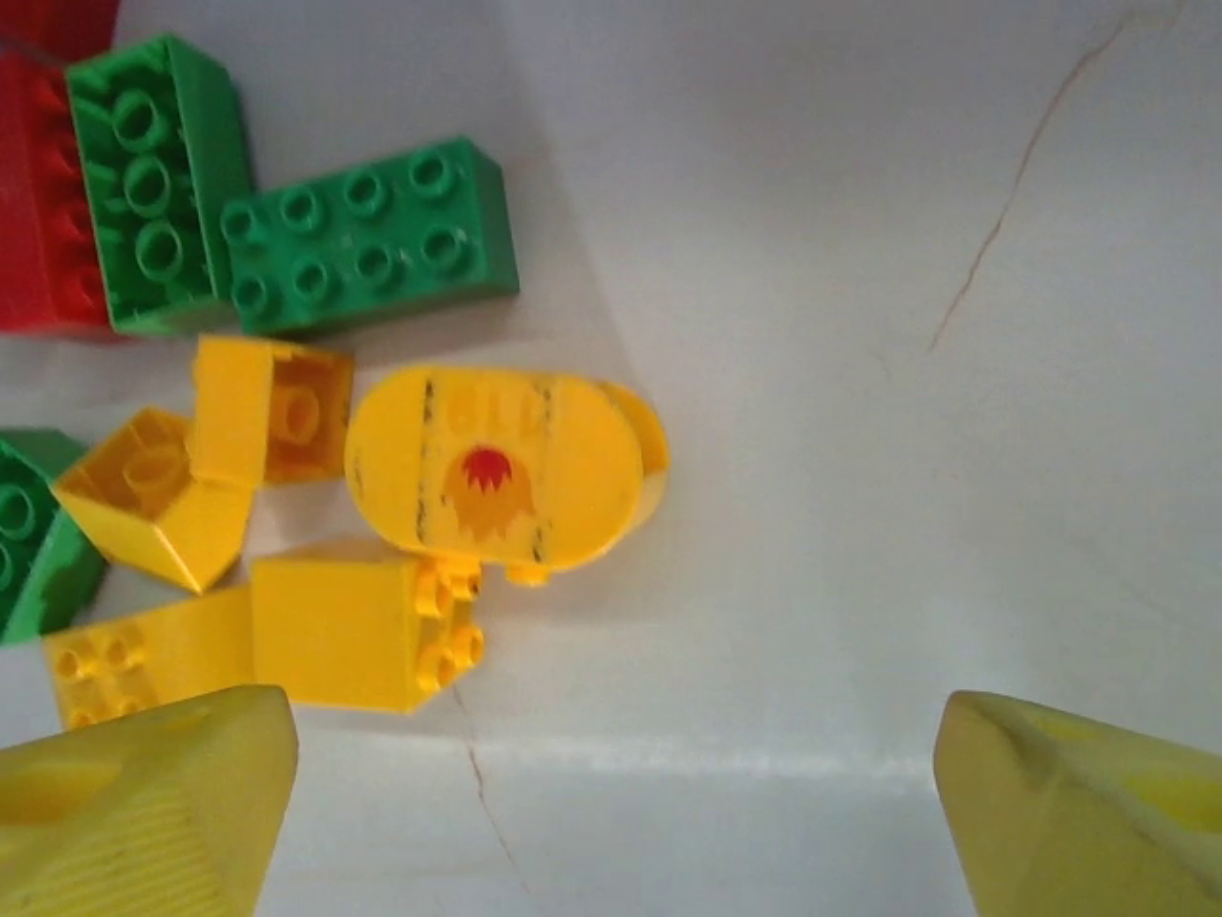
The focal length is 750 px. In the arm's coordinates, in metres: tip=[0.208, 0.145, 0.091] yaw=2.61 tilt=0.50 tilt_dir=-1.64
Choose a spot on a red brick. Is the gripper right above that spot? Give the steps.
Red brick: pixel (39, 172)
Going straight down, the gripper lands at: (698, 600)
Gap right in the picture ≈ -0.152 m
Gap up in the picture ≈ 0.097 m
Picture right, in the arm's axes = (cos(yaw), sin(yaw)) = (cos(2.61), sin(2.61)) = (-0.862, 0.507)
Picture up, in the arm's axes = (-sin(yaw), cos(yaw)) = (-0.507, -0.862)
Move = gap right × picture right + gap up × picture up = -0.152 × (-0.862, 0.507) + 0.097 × (-0.507, -0.862) = (0.082, -0.161) m
New position = tip + move = (0.208, 0.145) + (0.082, -0.161) = (0.290, -0.016) m
Distance to move = √(0.082² + (-0.161)²) = 0.181 m
Lined up (within 0.02 m)? 0.181 ≥ 0.02, so no
